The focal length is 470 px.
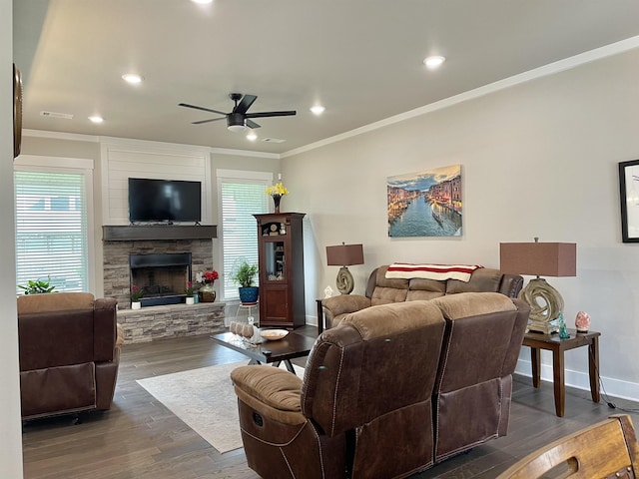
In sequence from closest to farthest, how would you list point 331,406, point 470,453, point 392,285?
point 331,406 → point 470,453 → point 392,285

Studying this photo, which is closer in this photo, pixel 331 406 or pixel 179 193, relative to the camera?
pixel 331 406

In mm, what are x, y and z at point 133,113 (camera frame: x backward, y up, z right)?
(-5500, 1478, -2180)

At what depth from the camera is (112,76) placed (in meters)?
4.28

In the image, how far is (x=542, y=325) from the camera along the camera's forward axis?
377 centimetres

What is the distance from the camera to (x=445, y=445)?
2555 mm

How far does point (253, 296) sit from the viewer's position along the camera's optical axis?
745 centimetres

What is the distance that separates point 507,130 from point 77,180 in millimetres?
5563

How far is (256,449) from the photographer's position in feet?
8.16

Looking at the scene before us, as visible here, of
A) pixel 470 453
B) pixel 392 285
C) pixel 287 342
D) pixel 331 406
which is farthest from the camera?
pixel 392 285

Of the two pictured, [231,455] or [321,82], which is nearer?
[231,455]

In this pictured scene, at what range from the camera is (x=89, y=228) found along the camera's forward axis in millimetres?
6598

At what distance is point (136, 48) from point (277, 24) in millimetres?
1179

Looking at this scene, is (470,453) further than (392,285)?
No

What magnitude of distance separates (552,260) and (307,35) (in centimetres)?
249

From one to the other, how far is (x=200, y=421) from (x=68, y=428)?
3.07 feet

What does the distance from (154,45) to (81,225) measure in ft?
12.5

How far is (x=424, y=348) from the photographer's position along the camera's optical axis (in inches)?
88.6

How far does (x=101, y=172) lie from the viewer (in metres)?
6.66

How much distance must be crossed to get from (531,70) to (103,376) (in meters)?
4.54

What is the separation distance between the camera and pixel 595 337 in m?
3.69

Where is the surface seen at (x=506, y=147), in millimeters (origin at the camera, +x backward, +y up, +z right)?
(-4684, 921, 1866)

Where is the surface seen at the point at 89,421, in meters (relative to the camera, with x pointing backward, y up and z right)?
(-3.54, -1.37, -1.74)
